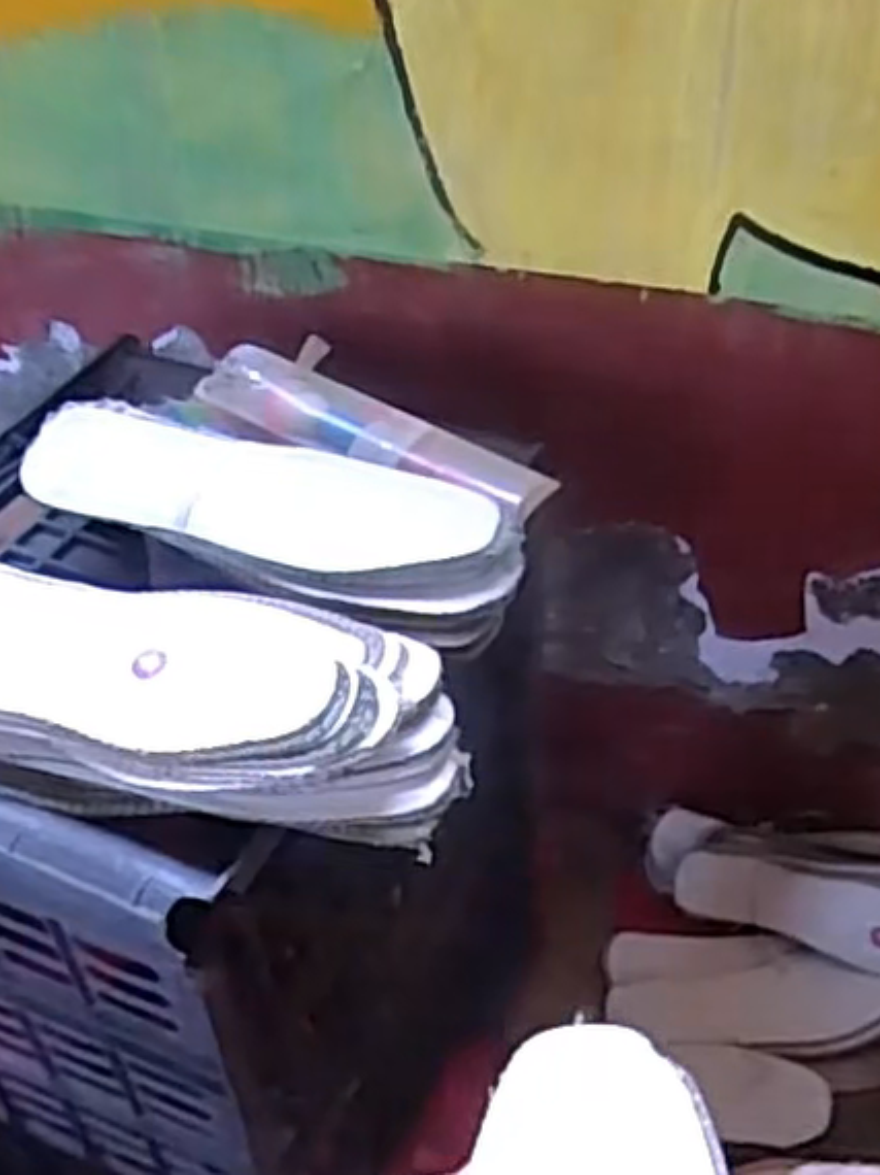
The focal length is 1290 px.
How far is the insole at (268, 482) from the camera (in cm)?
58.8
